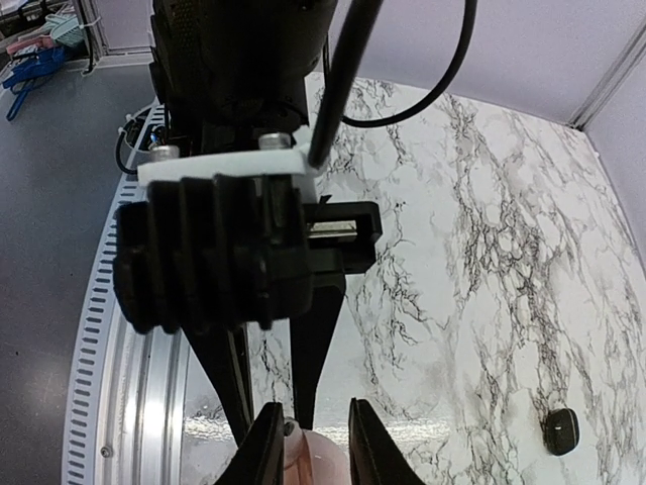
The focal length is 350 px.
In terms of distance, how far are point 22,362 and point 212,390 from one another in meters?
0.222

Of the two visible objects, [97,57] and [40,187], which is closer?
[40,187]

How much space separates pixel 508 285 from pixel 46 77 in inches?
32.58

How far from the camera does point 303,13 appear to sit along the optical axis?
104mm

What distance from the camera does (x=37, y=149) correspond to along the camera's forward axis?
0.394m

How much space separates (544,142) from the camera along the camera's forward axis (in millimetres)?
521

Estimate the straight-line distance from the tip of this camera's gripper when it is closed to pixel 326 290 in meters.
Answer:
0.045

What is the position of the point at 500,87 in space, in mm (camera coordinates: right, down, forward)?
(374, -309, 589)

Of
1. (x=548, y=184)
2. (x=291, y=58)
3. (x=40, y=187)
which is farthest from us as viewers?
(x=548, y=184)

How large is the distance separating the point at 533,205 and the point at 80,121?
0.690 meters

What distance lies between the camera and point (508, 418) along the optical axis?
30.0cm

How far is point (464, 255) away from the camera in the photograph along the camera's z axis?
388 mm

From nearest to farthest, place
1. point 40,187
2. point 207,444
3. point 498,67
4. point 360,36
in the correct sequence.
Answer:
point 360,36, point 207,444, point 40,187, point 498,67

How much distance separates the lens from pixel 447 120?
501 mm

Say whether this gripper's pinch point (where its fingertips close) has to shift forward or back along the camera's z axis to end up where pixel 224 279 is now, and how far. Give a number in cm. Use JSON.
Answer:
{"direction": "back", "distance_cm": 4.5}

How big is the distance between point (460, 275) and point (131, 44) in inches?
25.82

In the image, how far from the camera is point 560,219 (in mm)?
439

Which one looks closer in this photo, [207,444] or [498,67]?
[207,444]

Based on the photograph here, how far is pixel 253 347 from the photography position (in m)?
0.313

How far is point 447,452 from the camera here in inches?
11.05

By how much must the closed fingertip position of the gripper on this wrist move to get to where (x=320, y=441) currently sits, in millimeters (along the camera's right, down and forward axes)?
(1, 21, 19)

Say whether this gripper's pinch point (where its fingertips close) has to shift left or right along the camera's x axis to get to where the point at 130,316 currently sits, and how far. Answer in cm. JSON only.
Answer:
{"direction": "left", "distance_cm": 3.1}

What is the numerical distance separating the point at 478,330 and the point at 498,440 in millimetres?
124

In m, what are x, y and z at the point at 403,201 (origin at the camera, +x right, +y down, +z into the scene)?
(0.108, -0.047, 0.413)

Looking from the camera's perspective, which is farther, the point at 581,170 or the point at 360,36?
the point at 581,170

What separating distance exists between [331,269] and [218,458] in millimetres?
245

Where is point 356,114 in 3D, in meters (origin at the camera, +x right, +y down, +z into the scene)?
(0.061, -0.181, 0.478)
